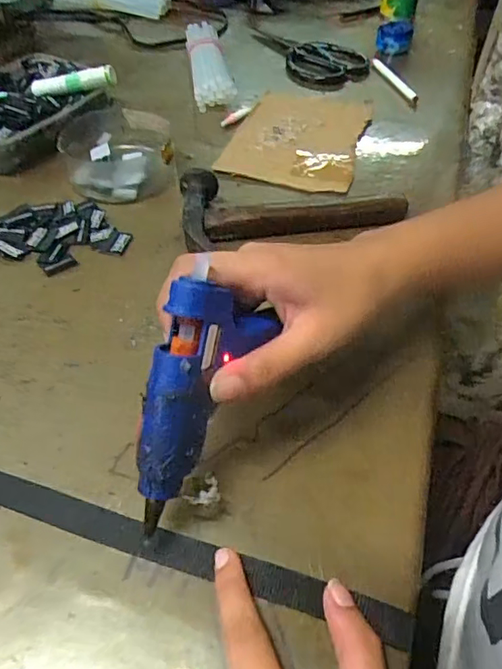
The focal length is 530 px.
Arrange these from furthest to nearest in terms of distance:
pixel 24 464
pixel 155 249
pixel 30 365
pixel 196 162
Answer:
pixel 196 162
pixel 155 249
pixel 30 365
pixel 24 464

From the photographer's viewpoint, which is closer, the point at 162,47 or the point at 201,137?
the point at 201,137

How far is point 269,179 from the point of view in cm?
49.1

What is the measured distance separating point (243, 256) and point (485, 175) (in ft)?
1.509

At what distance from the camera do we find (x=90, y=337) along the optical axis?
1.190 ft

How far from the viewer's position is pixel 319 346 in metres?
0.262

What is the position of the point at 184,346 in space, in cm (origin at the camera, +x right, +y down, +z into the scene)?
(-3.0, 0.5, 23.9)

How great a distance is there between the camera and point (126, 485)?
29.3 cm

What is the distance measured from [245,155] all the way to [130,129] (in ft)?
0.392

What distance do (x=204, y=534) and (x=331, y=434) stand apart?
92 mm

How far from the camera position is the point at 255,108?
555mm

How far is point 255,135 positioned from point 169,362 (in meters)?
0.362

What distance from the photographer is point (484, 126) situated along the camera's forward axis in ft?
1.885

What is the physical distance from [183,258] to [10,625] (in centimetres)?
18.7

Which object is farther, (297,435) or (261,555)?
(297,435)

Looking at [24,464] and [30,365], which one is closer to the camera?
[24,464]

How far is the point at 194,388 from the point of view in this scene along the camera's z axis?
24.0cm

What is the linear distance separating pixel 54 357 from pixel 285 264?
0.176m

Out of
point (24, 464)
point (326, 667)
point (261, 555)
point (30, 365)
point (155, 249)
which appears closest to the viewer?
point (326, 667)

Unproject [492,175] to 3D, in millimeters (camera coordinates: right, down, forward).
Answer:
(270, -178, 583)

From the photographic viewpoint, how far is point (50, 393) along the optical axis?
1.089ft

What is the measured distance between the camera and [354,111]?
57.2cm

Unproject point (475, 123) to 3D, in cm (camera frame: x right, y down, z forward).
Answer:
(25.2, -23.8, 58.5)
